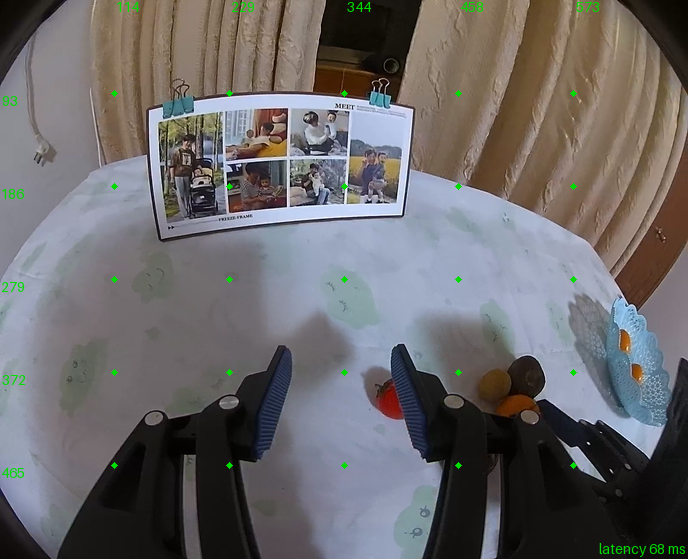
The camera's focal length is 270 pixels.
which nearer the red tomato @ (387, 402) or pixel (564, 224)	The red tomato @ (387, 402)
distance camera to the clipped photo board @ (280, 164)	9.6 inches
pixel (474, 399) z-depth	6.8 inches
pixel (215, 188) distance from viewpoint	9.1 inches
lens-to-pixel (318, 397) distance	6.4 inches
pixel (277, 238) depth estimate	10.3 inches
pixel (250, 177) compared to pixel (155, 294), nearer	Pixel (155, 294)
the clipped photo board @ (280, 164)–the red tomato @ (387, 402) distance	9.2 inches
